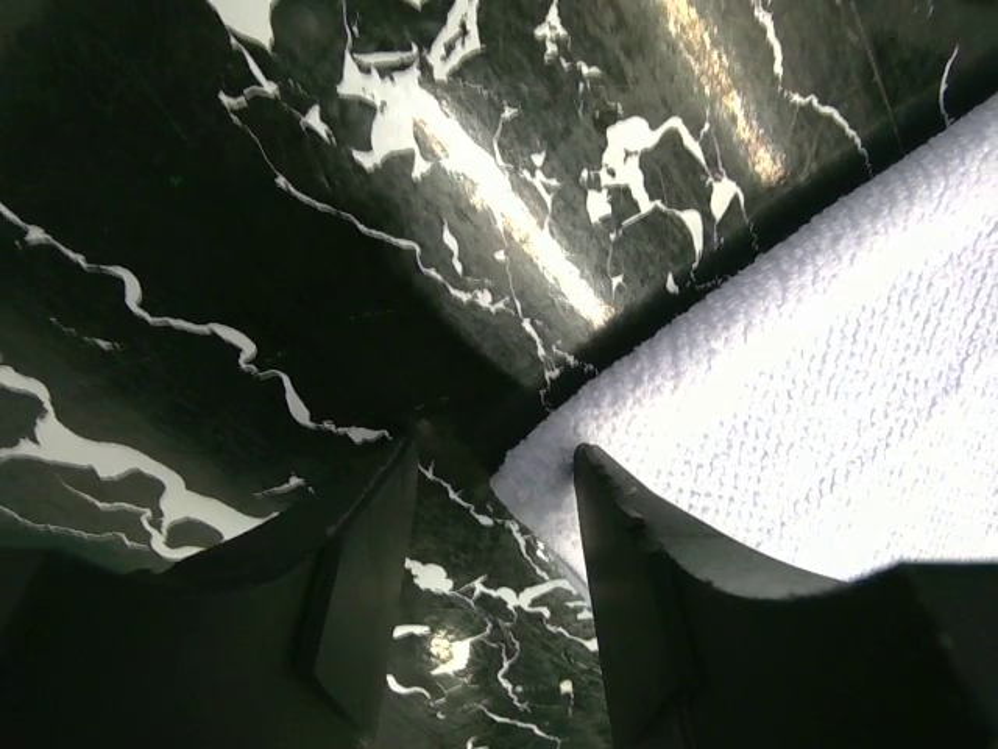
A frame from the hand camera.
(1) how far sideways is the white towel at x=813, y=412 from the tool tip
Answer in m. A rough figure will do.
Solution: 0.10 meters right
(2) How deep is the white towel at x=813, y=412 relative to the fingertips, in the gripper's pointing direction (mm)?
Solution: 29 millimeters
